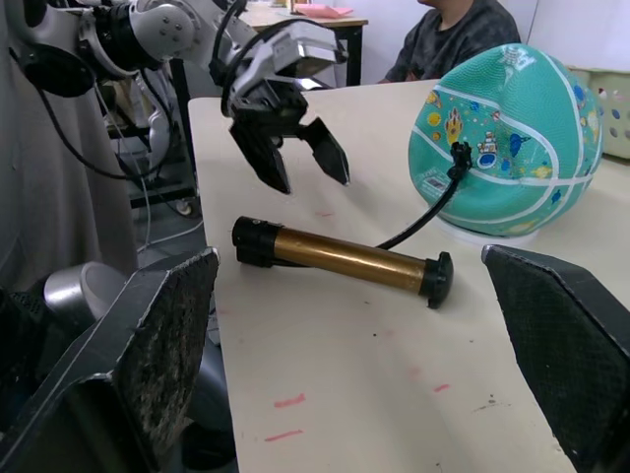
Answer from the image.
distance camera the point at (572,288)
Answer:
7.0 cm
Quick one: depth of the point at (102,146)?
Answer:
87.3 cm
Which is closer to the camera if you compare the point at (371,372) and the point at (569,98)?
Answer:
The point at (371,372)
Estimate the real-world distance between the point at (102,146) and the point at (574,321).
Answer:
99.1 cm
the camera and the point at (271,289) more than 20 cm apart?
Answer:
Yes
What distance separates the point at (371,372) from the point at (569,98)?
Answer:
26.0 cm
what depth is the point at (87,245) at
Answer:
81.6 cm
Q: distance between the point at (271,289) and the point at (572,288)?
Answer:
27.9 cm
